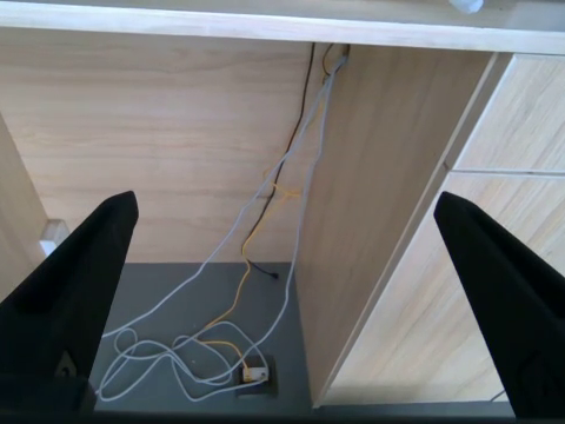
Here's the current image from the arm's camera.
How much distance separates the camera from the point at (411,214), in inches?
19.7 in.

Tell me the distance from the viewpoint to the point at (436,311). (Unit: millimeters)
632 mm.

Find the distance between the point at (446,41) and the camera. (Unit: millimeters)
320 mm.

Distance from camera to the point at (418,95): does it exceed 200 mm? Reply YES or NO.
YES.

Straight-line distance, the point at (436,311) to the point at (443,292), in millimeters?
54 mm.

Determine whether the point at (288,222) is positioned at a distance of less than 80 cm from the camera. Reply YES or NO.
NO.

